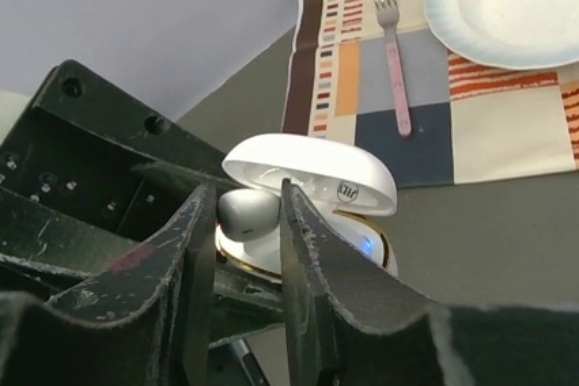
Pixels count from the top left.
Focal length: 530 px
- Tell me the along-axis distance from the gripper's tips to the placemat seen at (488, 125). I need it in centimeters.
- 21.7 cm
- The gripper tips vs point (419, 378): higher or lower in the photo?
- higher
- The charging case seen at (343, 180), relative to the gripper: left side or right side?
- right
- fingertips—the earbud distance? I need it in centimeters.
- 0.6 cm
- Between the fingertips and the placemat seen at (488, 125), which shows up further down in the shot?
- the fingertips
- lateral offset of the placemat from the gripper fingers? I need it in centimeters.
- 20.2 cm right
